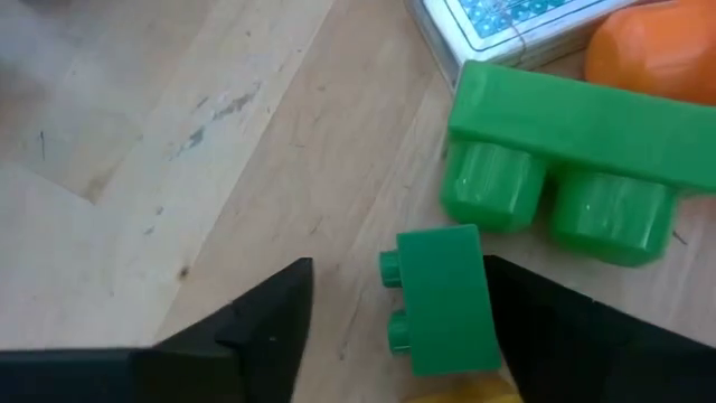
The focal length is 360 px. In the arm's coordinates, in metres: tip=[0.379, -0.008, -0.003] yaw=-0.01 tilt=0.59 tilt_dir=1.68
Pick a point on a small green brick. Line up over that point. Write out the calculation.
Small green brick: pixel (442, 299)
Where the gripper would land: (394, 268)
Offset right in the image ~ 0.010 m
Offset up in the image ~ -0.009 m
Image right, in the arm's axes = (cos(yaw), sin(yaw)) = (cos(-0.01), sin(-0.01)) = (1.000, -0.010)
Image up, in the arm's axes = (-sin(yaw), cos(yaw)) = (0.010, 1.000)
Move = offset right * image right + offset up * image up = 0.010 * (1.000, -0.010) + (-0.009) * (0.010, 1.000) = (0.010, -0.009) m
Target = tip + move = (0.379, -0.008) + (0.010, -0.009) = (0.389, -0.017) m
Distance to move = sqrt(0.010**2 + (-0.009)**2) = 0.013 m
Lined up before the move (within 0.02 m)? 0.013 < 0.02, so yes
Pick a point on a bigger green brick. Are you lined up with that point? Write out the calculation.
Bigger green brick: pixel (582, 168)
Where the gripper would land: (394, 268)
Offset right in the image ~ 0.045 m
Offset up in the image ~ 0.020 m
Image right, in the arm's axes = (cos(yaw), sin(yaw)) = (cos(-0.01), sin(-0.01)) = (1.000, -0.010)
Image up, in the arm's axes = (-sin(yaw), cos(yaw)) = (0.010, 1.000)
Move = offset right * image right + offset up * image up = 0.045 * (1.000, -0.010) + 0.020 * (0.010, 1.000) = (0.045, 0.020) m
Target = tip + move = (0.379, -0.008) + (0.045, 0.020) = (0.424, 0.012) m
Distance to move = sqrt(0.045**2 + 0.020**2) = 0.049 m
Lined up (within 0.02 m)? 0.049 >= 0.02, so no
